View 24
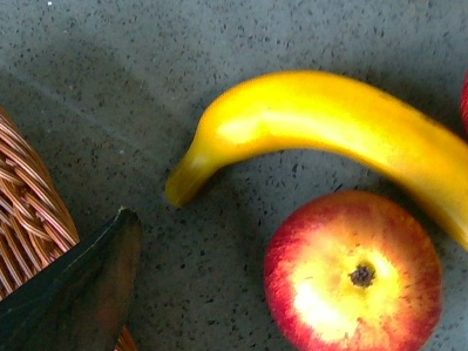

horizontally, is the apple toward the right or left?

right

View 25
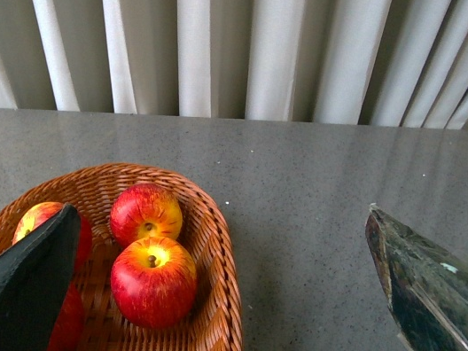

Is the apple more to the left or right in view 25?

left

